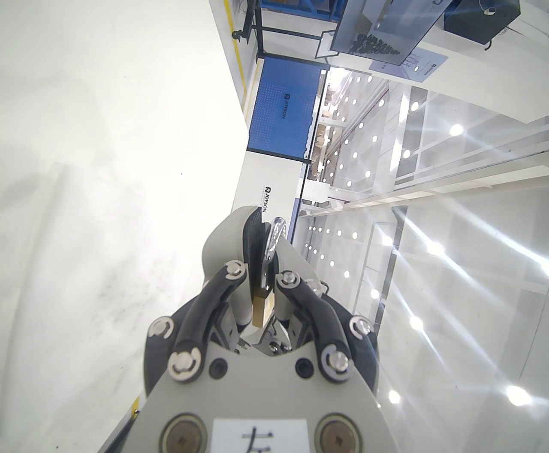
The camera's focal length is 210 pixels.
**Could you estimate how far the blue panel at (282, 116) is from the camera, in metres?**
Roughly 2.806 metres.

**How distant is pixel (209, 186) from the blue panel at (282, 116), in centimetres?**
approx 281.2 centimetres

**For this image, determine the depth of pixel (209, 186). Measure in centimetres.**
Around 41.3 centimetres.

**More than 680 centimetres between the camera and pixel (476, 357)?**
No.

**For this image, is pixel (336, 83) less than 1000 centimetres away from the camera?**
Yes.

